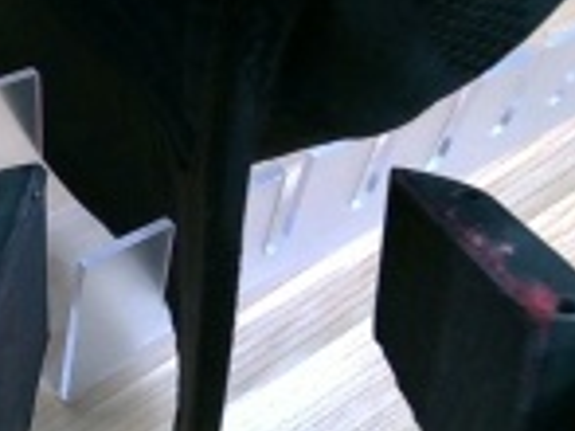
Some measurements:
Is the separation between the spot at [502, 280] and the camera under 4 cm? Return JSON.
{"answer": false}

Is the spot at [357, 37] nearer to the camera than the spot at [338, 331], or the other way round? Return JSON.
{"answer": "spot at [357, 37]"}

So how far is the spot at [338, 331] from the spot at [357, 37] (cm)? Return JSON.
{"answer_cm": 20.0}

